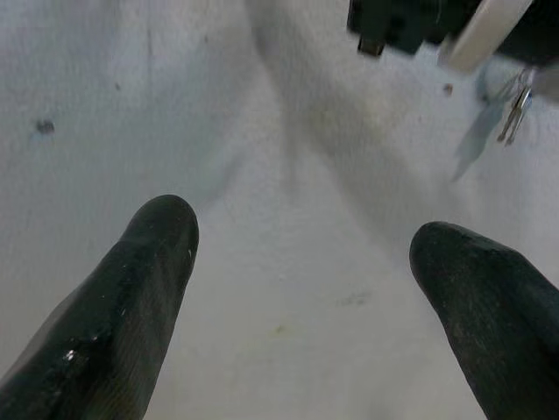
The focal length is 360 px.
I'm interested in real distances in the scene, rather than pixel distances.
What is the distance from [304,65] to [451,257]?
149 mm

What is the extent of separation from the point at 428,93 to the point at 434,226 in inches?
6.22

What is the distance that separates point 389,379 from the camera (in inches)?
14.96

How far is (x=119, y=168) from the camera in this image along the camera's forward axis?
0.652 ft

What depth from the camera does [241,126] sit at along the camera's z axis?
0.673 ft

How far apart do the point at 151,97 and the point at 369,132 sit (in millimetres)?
132

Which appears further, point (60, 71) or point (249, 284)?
point (249, 284)

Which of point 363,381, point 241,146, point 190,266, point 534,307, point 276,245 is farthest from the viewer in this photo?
point 363,381

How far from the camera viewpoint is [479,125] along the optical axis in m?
0.244

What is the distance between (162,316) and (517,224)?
328 mm

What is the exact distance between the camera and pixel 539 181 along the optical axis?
0.286 meters

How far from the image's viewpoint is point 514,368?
6.3 centimetres

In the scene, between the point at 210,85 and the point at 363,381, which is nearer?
the point at 210,85

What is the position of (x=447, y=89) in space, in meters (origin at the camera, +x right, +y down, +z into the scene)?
(0.107, -0.077, 0.224)

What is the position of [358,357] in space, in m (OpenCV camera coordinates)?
(0.078, 0.144, 0.346)

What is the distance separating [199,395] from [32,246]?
0.191 meters

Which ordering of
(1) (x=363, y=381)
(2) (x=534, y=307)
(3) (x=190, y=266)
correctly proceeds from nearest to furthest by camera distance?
(2) (x=534, y=307) < (3) (x=190, y=266) < (1) (x=363, y=381)

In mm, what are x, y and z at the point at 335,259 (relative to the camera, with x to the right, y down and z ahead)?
(43, 39, 275)

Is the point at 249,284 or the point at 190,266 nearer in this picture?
the point at 190,266

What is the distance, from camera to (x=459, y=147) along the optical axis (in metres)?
0.249

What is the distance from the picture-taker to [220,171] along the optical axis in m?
0.215

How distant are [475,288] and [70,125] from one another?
19.3cm

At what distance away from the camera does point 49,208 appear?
200 mm
